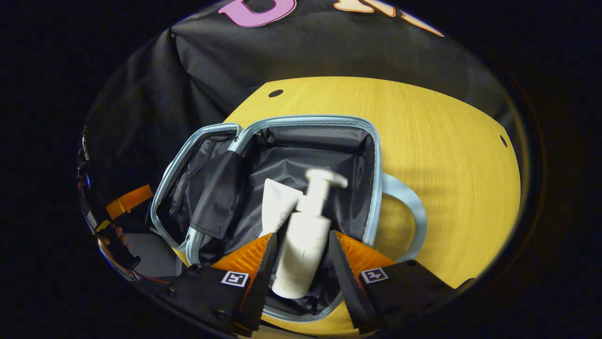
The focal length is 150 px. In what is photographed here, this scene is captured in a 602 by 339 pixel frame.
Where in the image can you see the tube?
(277, 202)

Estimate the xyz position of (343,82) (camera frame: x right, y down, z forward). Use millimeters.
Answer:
(141, -354, 411)

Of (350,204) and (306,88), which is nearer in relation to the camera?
(350,204)

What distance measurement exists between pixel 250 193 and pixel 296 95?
0.378m

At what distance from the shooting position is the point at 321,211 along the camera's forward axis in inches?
5.97

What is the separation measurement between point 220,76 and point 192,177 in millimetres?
633

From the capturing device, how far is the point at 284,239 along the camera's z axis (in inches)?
5.45

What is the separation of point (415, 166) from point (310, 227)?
0.725 feet

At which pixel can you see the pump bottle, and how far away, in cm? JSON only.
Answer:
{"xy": [304, 245], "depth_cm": 12.7}

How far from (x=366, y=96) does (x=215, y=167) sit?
0.417 meters

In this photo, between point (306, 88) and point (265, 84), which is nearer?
point (306, 88)

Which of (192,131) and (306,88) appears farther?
(192,131)

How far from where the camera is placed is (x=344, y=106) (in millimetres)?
341

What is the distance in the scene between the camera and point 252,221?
22.4 cm

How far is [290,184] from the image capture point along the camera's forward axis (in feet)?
0.815

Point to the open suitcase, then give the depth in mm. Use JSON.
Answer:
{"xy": [371, 155], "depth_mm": 169}

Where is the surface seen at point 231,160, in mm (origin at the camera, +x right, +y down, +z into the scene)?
(-116, -25, 231)

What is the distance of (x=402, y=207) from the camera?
191 mm

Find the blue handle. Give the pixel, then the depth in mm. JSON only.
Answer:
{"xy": [416, 206], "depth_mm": 139}

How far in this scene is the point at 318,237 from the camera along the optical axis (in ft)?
0.433

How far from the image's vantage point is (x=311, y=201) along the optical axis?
6.05 inches
